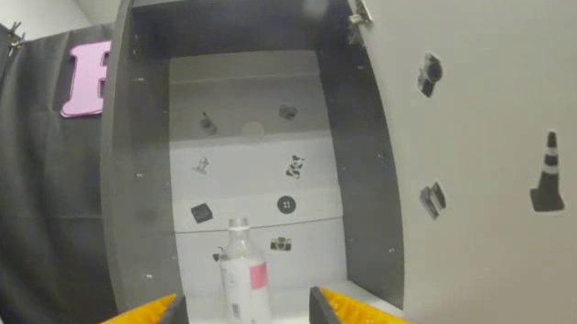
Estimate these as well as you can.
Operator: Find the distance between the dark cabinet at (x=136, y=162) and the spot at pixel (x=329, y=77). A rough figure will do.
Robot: Somewhere around 457 millimetres.
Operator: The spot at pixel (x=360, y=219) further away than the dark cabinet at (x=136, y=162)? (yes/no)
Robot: yes
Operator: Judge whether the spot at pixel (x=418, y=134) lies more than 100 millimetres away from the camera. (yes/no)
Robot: yes
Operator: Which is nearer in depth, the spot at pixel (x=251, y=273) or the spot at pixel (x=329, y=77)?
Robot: The spot at pixel (x=251, y=273), by the look of it.
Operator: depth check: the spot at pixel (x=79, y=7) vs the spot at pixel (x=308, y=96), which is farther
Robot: Looks like the spot at pixel (x=79, y=7).
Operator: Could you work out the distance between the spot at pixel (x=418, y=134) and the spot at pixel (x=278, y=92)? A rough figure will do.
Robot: Just about 438 millimetres.
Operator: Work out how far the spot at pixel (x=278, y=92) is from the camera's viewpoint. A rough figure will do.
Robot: The spot at pixel (x=278, y=92) sits about 680 millimetres away.
